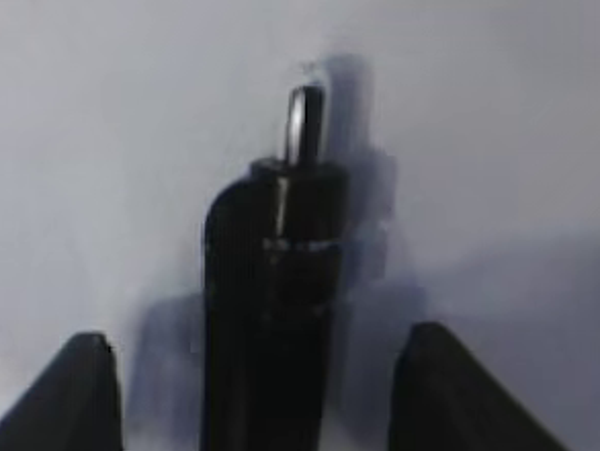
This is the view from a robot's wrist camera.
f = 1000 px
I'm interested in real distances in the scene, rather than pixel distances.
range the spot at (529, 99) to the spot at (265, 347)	0.041 m.
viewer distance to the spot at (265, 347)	0.116 m.
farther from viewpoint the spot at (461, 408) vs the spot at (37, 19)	The spot at (37, 19).
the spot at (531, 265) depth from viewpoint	0.119 m.
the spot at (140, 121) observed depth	0.121 m.
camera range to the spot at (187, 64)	0.118 m.
